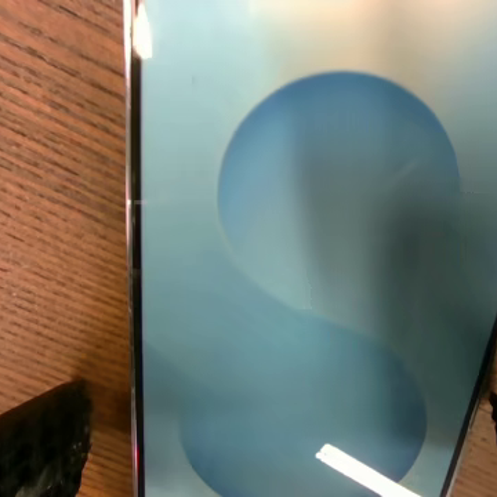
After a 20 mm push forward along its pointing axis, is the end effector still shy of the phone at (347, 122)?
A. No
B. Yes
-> A.
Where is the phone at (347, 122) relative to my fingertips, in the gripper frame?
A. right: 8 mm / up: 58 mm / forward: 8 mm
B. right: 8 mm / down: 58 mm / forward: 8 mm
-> A.
